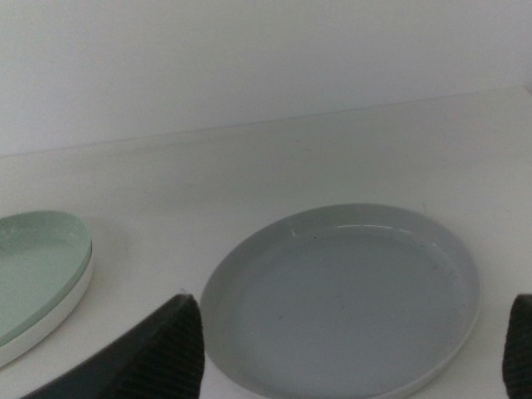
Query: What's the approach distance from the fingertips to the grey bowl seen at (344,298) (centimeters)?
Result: 19.8
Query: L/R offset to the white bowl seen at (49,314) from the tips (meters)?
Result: left by 0.201
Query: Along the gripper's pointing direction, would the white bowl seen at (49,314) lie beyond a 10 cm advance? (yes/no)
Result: Yes
